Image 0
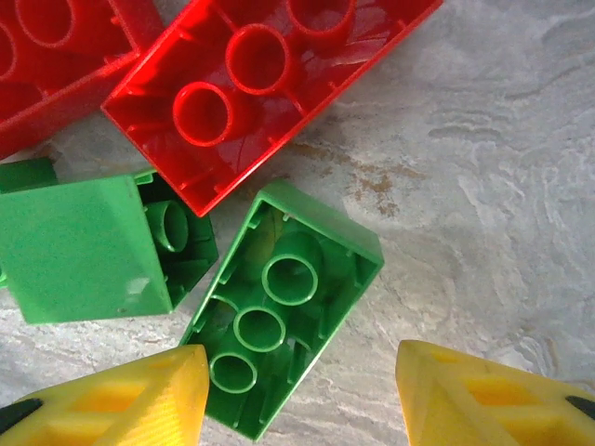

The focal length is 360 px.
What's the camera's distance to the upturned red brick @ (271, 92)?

About 2.9 inches

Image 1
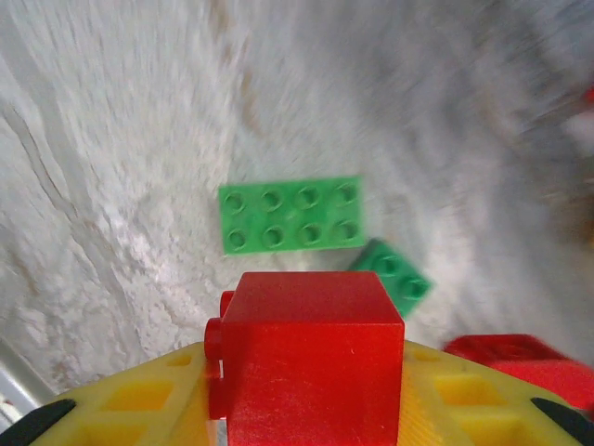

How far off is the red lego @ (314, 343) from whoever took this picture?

About 2.9 inches

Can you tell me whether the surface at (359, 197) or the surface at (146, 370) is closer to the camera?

The surface at (146, 370)

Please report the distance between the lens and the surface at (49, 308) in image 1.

About 7.2 inches

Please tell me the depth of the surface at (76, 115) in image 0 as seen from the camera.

About 3.7 inches

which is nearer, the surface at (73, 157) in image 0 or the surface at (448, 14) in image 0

The surface at (448, 14) in image 0

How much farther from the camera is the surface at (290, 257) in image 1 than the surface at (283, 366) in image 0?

3.3 inches

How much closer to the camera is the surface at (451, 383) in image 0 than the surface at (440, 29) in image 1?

4.2 inches

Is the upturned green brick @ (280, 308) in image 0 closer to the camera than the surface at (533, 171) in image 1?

Yes

